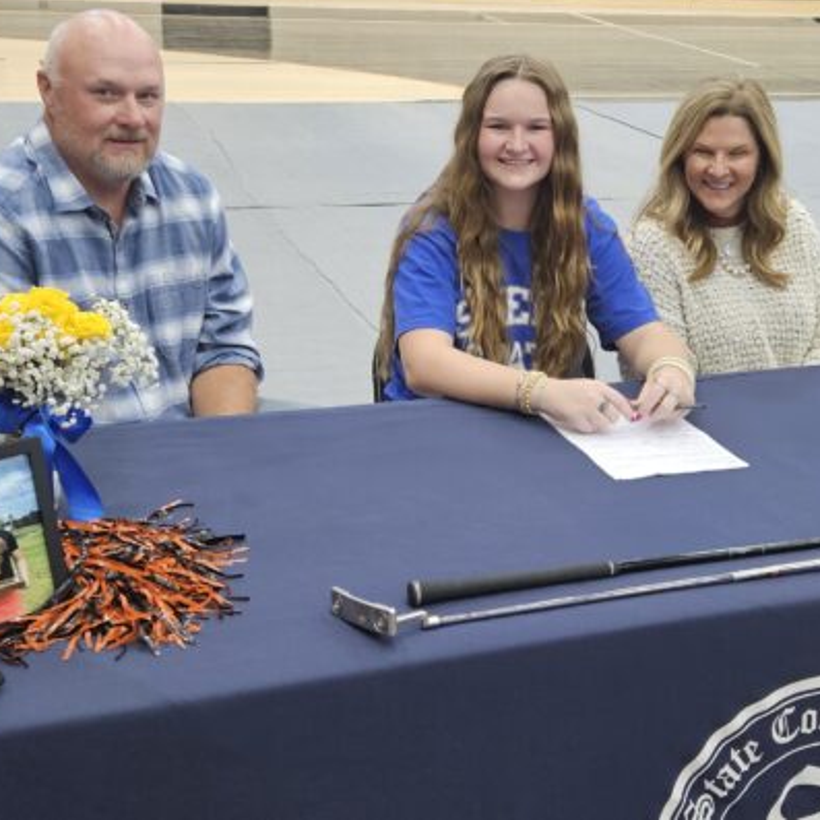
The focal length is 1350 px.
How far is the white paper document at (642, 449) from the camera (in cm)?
204.5
